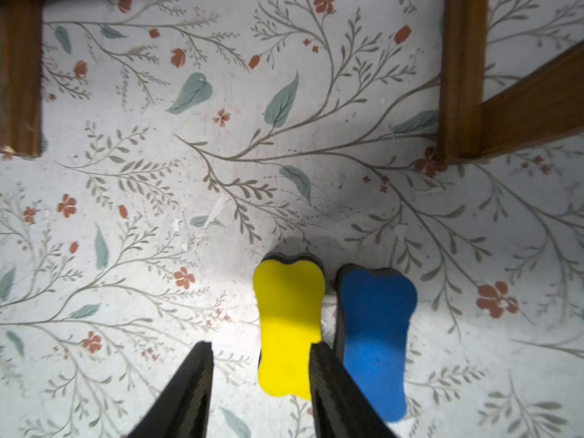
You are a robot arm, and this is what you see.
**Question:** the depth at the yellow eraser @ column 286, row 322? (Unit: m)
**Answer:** 0.136 m

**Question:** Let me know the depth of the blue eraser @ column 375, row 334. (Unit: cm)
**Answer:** 13.2 cm

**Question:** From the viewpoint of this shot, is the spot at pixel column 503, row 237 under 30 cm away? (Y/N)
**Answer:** Y

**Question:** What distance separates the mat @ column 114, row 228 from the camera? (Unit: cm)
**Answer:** 16.3 cm

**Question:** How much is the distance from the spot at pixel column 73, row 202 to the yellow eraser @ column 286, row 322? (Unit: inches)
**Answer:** 6.9 in

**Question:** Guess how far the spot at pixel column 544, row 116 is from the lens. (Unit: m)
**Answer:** 0.091 m

